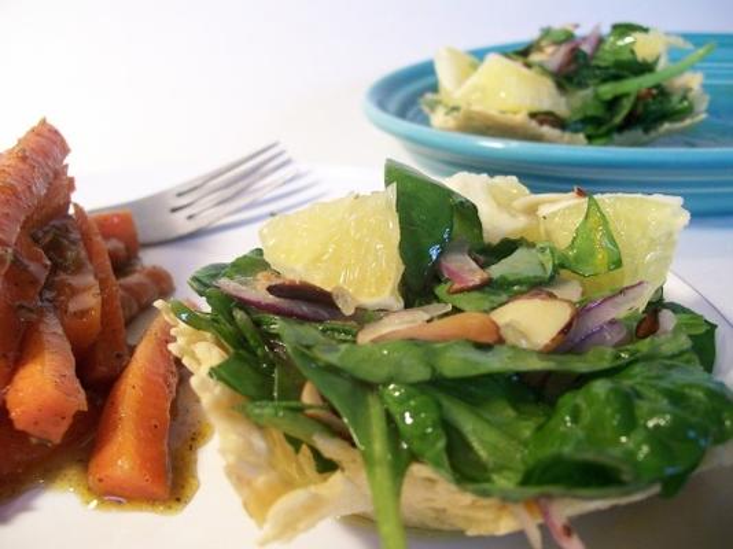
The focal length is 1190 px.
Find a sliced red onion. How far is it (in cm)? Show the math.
Position in the image: (277, 302)
Edges: (217, 286), (342, 317)
Span in pixels = sqrt((342 - 217)^2 + (317 - 286)^2) = 129 px
Real span ≈ 2.4 cm
Distance from the camera = focal length * real span / span in pixels = 1190 * 2.4 / 129 = 22.1 cm
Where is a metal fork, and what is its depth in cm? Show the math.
Position in the image: (217, 196)
Edges: (96, 210), (305, 172)
Span in pixels = sqrt((305 - 96)^2 + (210 - 172)^2) = 212 px
Real span ≈ 5.9 cm
Distance from the camera = focal length * real span / span in pixels = 1190 * 5.9 / 212 = 33.1 cm
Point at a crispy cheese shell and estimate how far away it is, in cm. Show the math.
Position in the image: (557, 136)
Edges: (431, 125), (706, 109)
Span in pixels = sqrt((706 - 431)^2 + (125 - 109)^2) = 275 px
Real span ≈ 8.9 cm
Distance from the camera = focal length * real span / span in pixels = 1190 * 8.9 / 275 = 38.5 cm
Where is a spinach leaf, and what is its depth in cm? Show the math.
Position in the image: (470, 356)
Edges: (291, 339), (689, 347)
Span in pixels = sqrt((689 - 291)^2 + (347 - 339)^2) = 398 px
Real span ≈ 6.8 cm
Distance from the camera = focal length * real span / span in pixels = 1190 * 6.8 / 398 = 20.3 cm
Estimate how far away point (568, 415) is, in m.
0.196
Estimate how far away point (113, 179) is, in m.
0.346
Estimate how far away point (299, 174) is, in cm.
34.7
